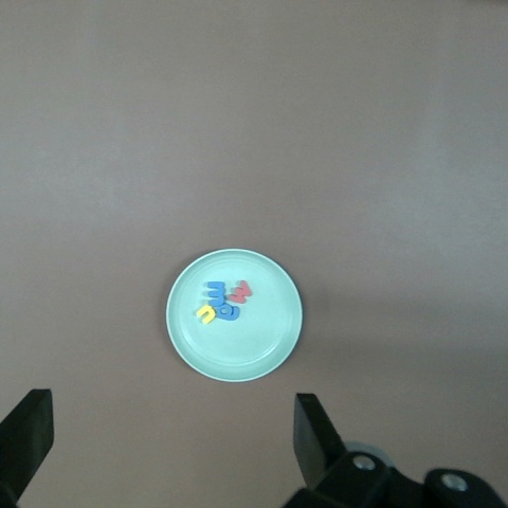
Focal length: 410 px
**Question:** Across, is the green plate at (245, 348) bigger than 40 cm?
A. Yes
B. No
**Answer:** B.

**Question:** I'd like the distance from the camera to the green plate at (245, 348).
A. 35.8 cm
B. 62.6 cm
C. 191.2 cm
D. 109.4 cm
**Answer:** B.

